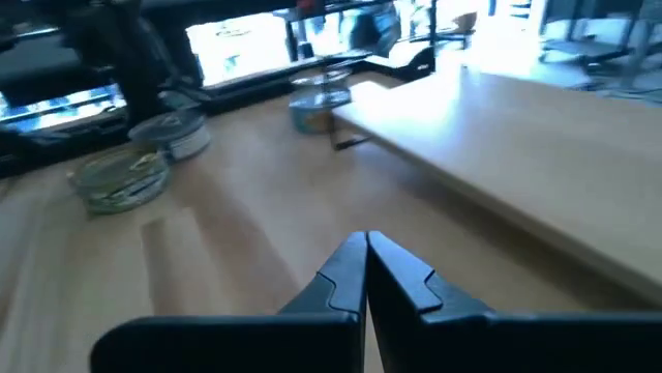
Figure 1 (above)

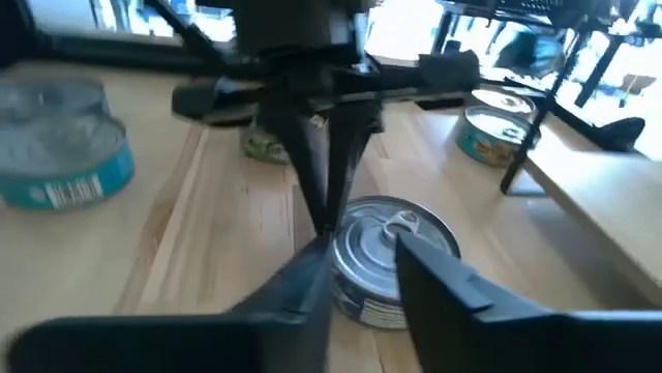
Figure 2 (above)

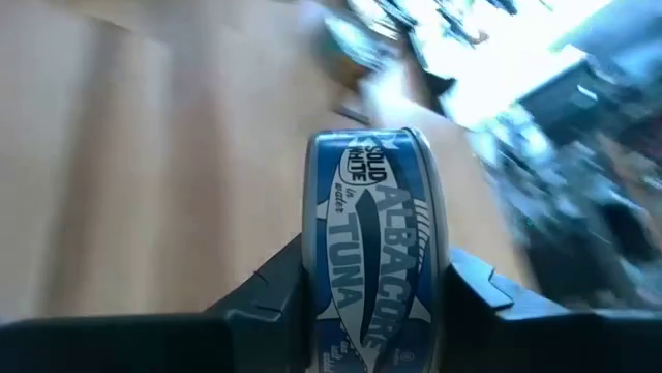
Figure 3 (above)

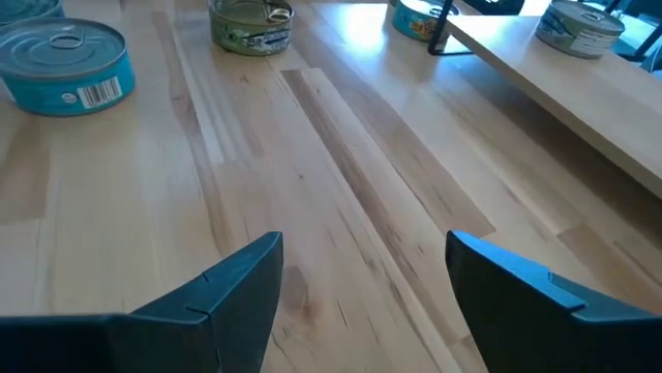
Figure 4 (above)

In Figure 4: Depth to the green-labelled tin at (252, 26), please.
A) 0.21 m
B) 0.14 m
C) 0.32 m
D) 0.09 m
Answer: C
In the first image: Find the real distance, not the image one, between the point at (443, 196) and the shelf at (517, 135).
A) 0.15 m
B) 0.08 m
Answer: B
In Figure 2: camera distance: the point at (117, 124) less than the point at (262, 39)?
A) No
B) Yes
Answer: A
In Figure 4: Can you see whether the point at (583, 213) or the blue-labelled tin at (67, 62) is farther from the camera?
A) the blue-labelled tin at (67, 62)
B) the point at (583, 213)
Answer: B
